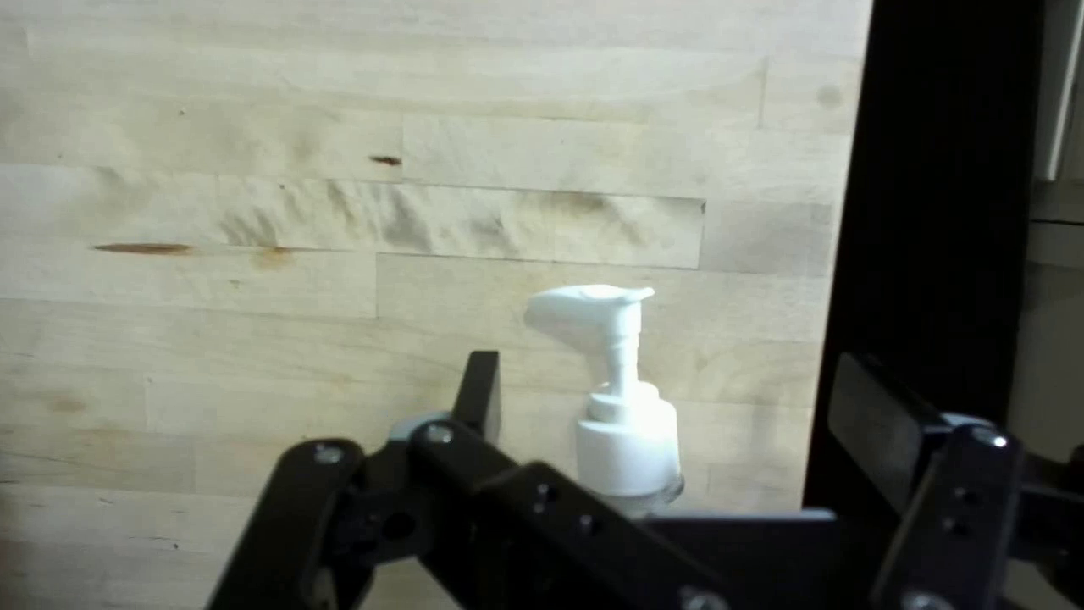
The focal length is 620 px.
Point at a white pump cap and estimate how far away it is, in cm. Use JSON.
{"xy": [627, 430], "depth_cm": 18.4}
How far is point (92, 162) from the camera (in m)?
0.21
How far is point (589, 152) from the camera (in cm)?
20.5
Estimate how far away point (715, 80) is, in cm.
20.0
